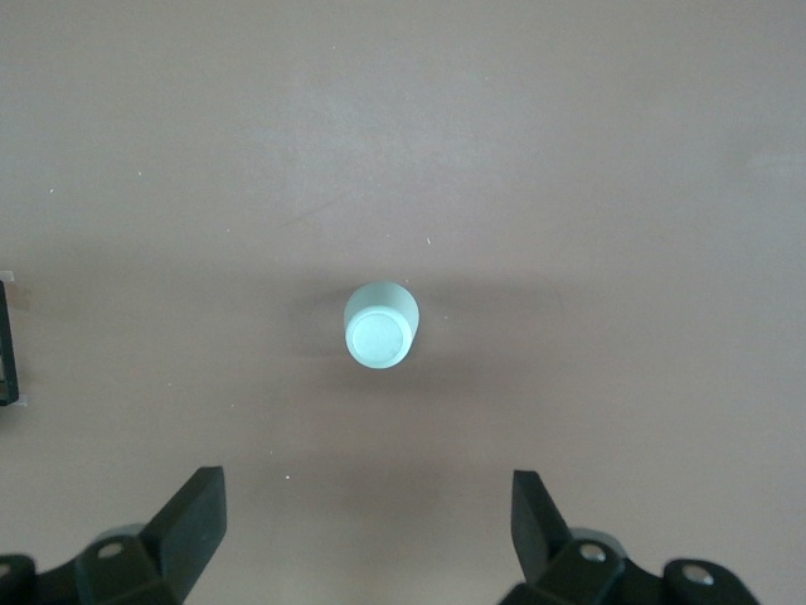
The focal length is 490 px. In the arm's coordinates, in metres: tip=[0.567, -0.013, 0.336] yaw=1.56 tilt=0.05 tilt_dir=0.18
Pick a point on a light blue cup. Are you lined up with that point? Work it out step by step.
Light blue cup: pixel (382, 314)
Where the gripper would land: (387, 325)
Gap right in the image ≈ -0.004 m
Gap up in the image ≈ 0.010 m
Image right, in the arm's axes = (cos(yaw), sin(yaw)) = (cos(1.56), sin(1.56)) = (0.011, 1.000)
Image up, in the arm's axes = (-sin(yaw), cos(yaw)) = (-1.000, 0.011)
Move = gap right × image right + gap up × image up = -0.004 × (0.011, 1.000) + 0.010 × (-1.000, 0.011) = (-0.010, -0.004) m
Goal = tip + move = (0.567, -0.013) + (-0.010, -0.004) = (0.557, -0.017) m
Distance to move = √((-0.010)² + (-0.004)²) = 0.011 m
Lined up (within 0.02 m)? 0.011 < 0.02, so yes
